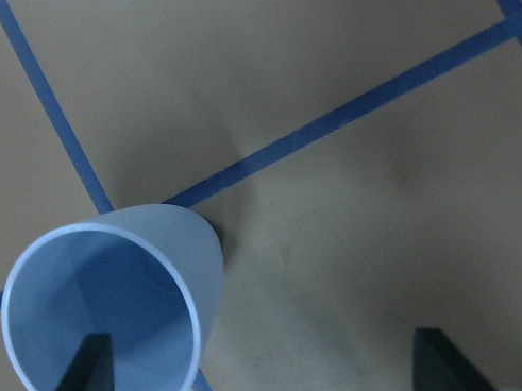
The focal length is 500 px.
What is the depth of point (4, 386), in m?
0.31
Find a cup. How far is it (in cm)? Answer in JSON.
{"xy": [135, 273], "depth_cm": 27.0}
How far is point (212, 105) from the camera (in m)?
0.27
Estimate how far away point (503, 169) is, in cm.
24.9
